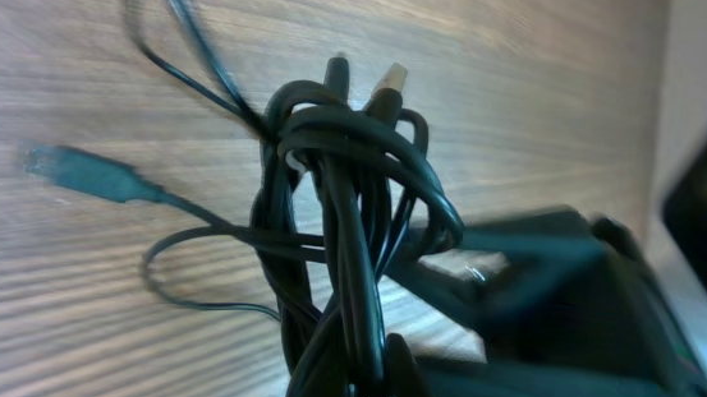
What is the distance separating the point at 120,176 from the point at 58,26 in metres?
0.06

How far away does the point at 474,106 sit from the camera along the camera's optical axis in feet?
1.14

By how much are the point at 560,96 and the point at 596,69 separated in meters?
0.11

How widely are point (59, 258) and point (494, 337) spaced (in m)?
0.18

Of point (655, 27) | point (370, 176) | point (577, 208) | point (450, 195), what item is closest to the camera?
point (370, 176)

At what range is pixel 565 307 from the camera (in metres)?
0.14

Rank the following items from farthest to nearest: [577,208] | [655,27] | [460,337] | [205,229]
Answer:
[655,27] > [577,208] > [460,337] > [205,229]

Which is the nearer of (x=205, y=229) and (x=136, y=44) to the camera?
(x=136, y=44)

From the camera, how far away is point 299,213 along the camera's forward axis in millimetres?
250

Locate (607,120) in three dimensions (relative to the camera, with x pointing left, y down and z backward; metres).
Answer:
(-0.344, -0.105, -0.543)

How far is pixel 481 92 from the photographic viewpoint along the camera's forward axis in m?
0.35

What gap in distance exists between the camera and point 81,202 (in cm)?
17.7

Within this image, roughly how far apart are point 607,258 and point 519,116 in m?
0.29

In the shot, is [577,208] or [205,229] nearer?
[205,229]

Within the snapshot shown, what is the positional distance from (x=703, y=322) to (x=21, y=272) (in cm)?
25.5

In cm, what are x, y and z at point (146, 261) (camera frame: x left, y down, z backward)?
(9.6, 2.9, -19.6)

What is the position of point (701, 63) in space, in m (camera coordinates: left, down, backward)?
(-0.572, -0.223, -0.654)

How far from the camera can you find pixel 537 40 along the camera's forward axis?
40.3 cm

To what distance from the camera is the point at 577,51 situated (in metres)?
0.46

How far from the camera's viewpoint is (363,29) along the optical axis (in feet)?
0.87

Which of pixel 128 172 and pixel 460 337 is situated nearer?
pixel 128 172

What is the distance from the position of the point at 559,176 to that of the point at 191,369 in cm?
42.2

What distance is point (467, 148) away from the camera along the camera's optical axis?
34.6 cm
